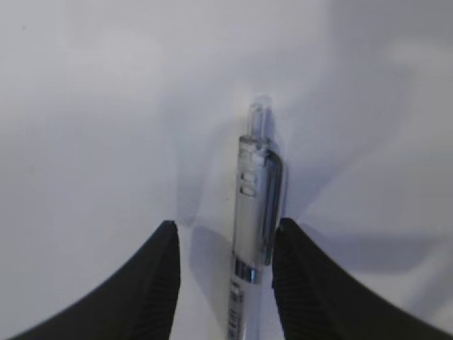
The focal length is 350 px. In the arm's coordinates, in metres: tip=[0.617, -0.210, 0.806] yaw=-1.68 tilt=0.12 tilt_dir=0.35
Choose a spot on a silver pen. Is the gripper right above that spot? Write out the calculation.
Silver pen: at (253, 234)
Going straight down, the gripper lands at: (225, 215)
Offset right in the image ~ 0.010 m
Offset up in the image ~ -0.003 m
Image right, in the arm's axes = (cos(yaw), sin(yaw)) = (cos(-1.68), sin(-1.68)) = (-0.109, -0.994)
Image up, in the arm's axes = (-sin(yaw), cos(yaw)) = (0.994, -0.109)
Move = offset right * image right + offset up * image up = 0.010 * (-0.109, -0.994) + (-0.003) * (0.994, -0.109) = (-0.004, -0.010) m
New position = tip + move = (0.617, -0.210) + (-0.004, -0.010) = (0.613, -0.220) m
Length of the move = sqrt((-0.004)**2 + (-0.010)**2) = 0.011 m
Lined up (within 0.02 m)? 0.011 < 0.02, so yes
